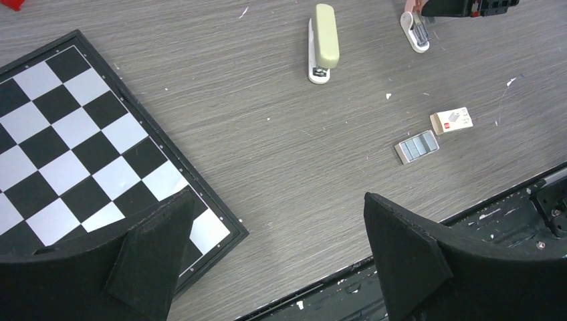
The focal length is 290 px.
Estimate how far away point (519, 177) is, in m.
0.432
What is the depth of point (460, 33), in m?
0.477
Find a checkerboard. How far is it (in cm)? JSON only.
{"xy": [93, 165], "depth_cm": 30.6}
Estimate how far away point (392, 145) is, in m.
0.403
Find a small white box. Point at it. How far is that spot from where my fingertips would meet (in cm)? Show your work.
Where the fingertips would meet: at (278, 197), depth ≈ 14.9 cm
Small white box: at (449, 120), depth ≈ 41.0 cm
Ahead = object depth − fingertip depth = 41.0 − 14.9 = 26.1 cm
Right of the fingertips ≈ 24.0 cm
Down from the fingertips ≈ -7.8 cm
Distance = √(ahead² + right² + down²) = √(26.1² + 24.0² + (-7.8)²) = 36.3 cm
